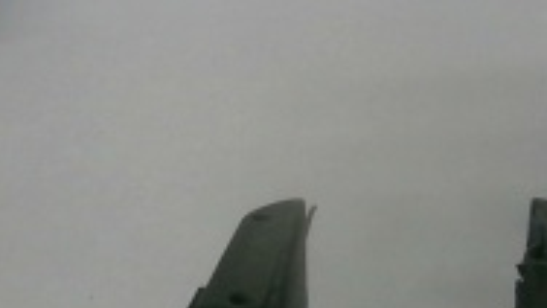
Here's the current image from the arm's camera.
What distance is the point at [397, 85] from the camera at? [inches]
About 6.9 inches

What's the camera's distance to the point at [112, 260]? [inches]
About 7.3 inches

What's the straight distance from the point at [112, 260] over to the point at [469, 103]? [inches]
About 4.3 inches

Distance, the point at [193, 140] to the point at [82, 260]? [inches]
About 1.9 inches

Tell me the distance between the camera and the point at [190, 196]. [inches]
About 7.3 inches

